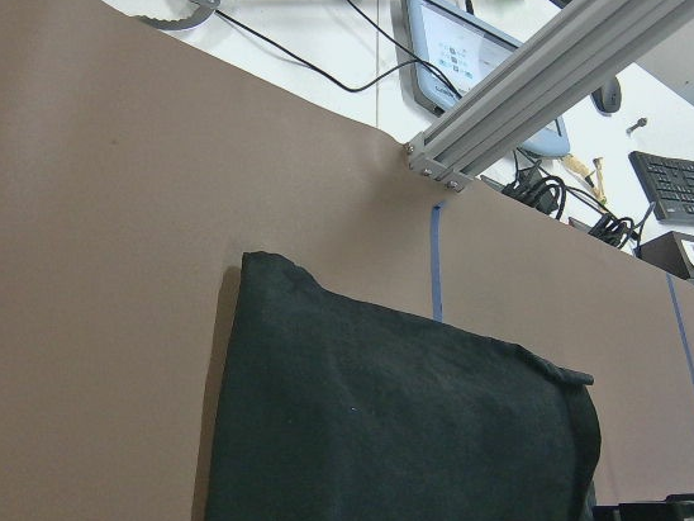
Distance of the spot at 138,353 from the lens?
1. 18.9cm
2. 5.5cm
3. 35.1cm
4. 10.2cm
3
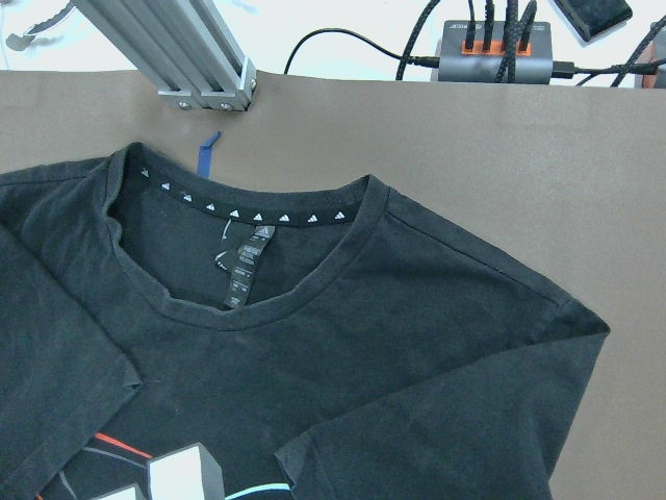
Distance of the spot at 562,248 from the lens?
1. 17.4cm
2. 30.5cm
2
